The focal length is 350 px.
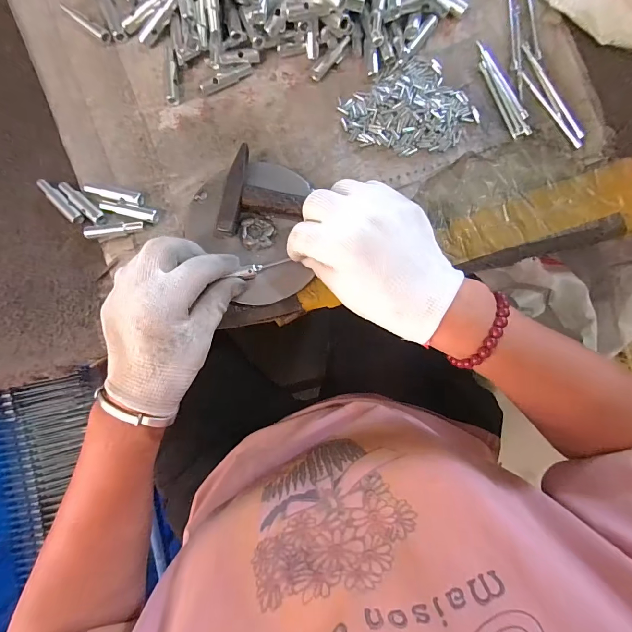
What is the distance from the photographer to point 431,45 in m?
0.34

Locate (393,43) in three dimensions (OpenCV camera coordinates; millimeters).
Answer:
(71, -252, 326)

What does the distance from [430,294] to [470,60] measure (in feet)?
0.87

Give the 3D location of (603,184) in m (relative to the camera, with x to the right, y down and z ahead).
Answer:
(0.279, -0.128, 0.342)

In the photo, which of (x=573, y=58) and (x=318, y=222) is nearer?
(x=318, y=222)

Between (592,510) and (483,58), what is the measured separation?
1.284 feet

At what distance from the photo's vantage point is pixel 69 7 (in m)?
0.33

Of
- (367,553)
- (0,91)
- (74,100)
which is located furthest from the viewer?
(0,91)

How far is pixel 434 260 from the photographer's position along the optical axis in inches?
9.77

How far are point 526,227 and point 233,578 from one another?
0.37 meters

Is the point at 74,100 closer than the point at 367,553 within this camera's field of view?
No

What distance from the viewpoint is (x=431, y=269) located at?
0.794ft

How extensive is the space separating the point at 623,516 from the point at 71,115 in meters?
0.53

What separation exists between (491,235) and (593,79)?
0.19 meters

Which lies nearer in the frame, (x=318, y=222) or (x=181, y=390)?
(x=318, y=222)

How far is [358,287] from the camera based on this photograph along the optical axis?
0.25m

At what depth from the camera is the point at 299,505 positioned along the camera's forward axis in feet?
0.85

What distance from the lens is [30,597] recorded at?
0.27 m

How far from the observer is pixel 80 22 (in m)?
0.33

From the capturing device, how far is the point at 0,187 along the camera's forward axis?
1.260ft

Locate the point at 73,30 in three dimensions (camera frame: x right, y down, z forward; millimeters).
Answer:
(-226, -267, 329)

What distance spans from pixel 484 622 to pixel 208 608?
159 millimetres

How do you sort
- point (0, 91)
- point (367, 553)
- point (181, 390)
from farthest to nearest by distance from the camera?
point (0, 91) > point (181, 390) > point (367, 553)
